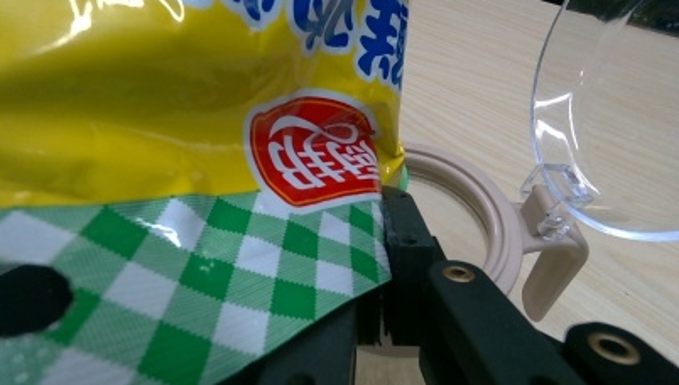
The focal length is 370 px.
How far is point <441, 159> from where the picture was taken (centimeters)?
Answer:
The depth is 13.7 cm.
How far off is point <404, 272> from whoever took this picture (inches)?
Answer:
Roughly 3.0 in.
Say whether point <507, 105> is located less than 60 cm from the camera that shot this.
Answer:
Yep
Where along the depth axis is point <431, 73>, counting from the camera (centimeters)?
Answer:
It's about 36.2 cm away.
